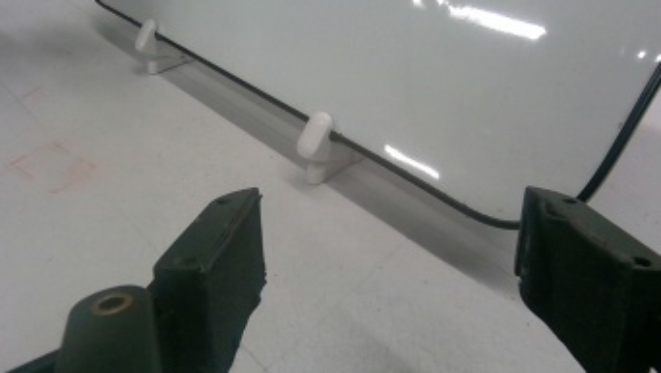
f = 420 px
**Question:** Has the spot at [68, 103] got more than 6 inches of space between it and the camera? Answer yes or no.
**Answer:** Yes.

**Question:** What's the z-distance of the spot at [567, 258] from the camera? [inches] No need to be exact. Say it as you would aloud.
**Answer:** Three inches.

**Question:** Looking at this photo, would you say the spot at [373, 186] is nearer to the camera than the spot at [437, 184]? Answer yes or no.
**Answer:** No.

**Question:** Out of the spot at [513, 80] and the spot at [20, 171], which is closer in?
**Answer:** The spot at [513, 80].

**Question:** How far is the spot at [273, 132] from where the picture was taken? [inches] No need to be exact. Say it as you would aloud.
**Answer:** Ten inches.

